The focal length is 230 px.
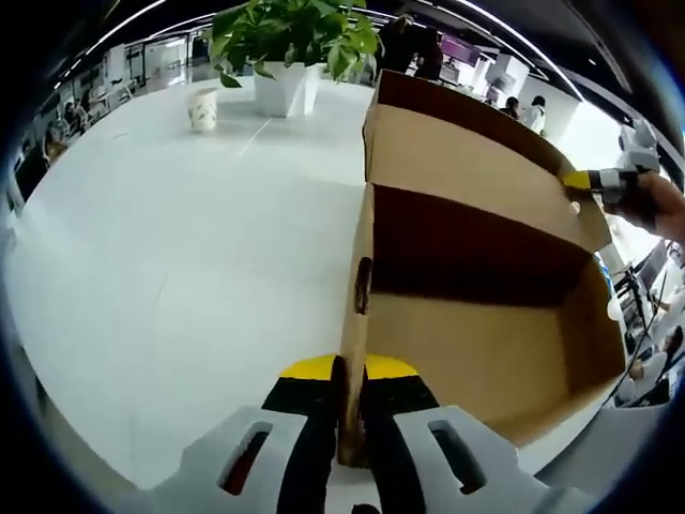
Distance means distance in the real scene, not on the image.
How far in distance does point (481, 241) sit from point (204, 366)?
0.24m

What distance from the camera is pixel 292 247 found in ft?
0.69

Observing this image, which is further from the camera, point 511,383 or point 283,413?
point 511,383

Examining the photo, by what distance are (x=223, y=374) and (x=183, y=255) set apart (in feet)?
0.40

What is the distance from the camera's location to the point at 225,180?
0.25 m

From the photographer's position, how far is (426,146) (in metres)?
0.17

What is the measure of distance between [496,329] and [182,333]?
0.953 ft

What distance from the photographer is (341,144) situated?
0.36 m

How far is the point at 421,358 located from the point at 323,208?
18.5 centimetres

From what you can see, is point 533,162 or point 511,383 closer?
point 511,383

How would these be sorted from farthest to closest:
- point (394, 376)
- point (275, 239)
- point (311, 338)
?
point (275, 239) > point (311, 338) > point (394, 376)

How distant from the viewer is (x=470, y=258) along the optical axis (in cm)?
18.7

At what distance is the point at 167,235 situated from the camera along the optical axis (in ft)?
0.61

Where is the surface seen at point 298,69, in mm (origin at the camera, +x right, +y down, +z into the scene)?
(-98, -343, 304)

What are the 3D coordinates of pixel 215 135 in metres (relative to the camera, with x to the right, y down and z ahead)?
(-0.251, -0.220, 0.320)

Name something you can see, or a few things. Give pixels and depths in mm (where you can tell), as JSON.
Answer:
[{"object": "box", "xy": [482, 322], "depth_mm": 190}, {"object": "lid", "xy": [471, 161]}, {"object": "paper cup", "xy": [202, 107], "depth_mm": 278}, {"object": "potted plant", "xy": [289, 48]}, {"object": "white worktop", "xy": [182, 257], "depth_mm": 175}]

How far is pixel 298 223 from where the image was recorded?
23.1cm

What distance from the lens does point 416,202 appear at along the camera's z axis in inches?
5.72
